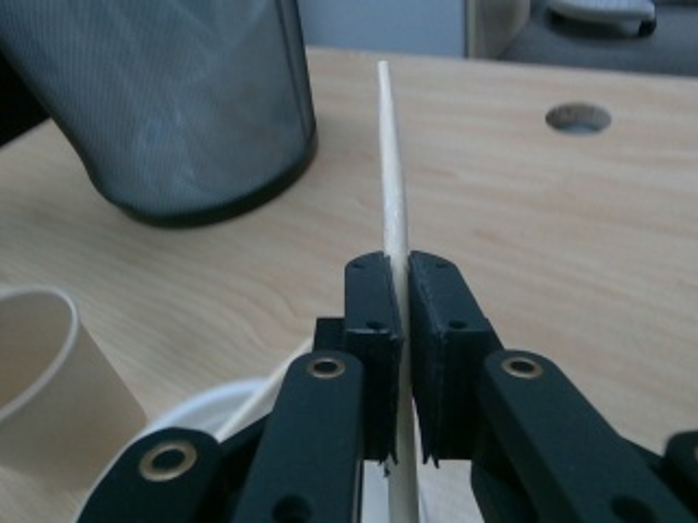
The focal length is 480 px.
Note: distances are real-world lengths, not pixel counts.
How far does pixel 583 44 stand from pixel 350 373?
203.9 cm

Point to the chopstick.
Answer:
(393, 184)

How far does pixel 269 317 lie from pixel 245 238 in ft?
0.262

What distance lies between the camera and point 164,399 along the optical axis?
26.5cm

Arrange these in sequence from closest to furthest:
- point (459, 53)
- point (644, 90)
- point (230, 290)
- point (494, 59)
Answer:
point (230, 290) → point (644, 90) → point (459, 53) → point (494, 59)

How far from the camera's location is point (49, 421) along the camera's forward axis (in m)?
0.192

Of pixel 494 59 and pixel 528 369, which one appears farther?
pixel 494 59

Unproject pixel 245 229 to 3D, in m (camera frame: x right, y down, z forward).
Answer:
(-0.077, -0.024, 0.355)

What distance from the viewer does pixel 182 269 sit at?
1.111ft

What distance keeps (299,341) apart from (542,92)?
315 mm

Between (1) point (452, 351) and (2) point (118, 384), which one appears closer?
(1) point (452, 351)

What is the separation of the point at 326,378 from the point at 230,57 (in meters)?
0.284

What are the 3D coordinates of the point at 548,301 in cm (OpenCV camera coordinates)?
(11.2, 2.3, 26.4)

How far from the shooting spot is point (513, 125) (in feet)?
1.282

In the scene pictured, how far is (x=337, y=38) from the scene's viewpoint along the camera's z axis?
175.7 centimetres

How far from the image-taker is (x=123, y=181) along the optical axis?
34.9 cm

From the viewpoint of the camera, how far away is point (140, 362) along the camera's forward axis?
0.286 metres

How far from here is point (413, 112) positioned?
431 mm
